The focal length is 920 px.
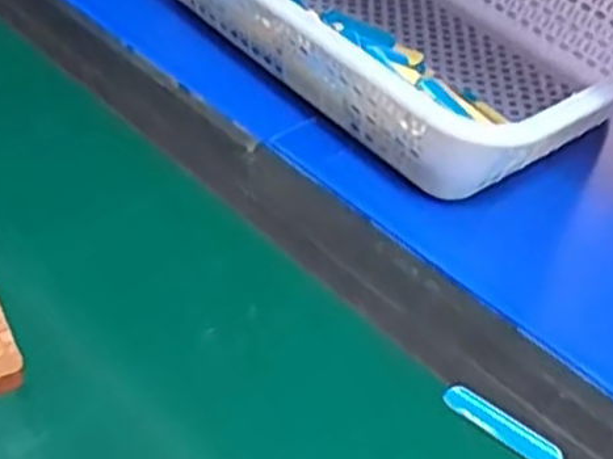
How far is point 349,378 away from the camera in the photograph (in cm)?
48.2

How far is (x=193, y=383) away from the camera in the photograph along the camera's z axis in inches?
18.40

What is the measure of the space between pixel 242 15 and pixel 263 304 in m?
0.24

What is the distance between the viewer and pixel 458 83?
699 mm

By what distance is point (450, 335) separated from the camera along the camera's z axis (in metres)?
0.52

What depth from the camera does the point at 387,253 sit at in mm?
554

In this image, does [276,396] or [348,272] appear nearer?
[276,396]

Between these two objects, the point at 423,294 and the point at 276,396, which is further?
the point at 423,294

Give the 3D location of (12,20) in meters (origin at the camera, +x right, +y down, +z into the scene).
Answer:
(-0.217, -0.155, 0.658)

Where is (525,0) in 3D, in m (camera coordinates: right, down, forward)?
(0.171, -0.181, 0.745)

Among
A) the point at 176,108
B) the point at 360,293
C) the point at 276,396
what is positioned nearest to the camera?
the point at 276,396

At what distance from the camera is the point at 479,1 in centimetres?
76.8

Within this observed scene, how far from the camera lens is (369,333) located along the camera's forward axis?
506 millimetres

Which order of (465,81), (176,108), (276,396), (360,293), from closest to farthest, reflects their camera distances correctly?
1. (276,396)
2. (360,293)
3. (176,108)
4. (465,81)

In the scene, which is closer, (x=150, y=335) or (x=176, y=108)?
(x=150, y=335)

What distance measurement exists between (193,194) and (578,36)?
342 millimetres

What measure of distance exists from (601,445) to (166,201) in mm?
272

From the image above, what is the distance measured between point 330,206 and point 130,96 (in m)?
0.17

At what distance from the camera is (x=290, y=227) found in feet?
1.81

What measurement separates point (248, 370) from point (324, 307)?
0.202 ft

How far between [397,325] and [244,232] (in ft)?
0.34

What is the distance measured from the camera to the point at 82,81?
0.63 meters

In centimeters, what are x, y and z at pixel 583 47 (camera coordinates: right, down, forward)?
(20.8, -13.8, 72.0)
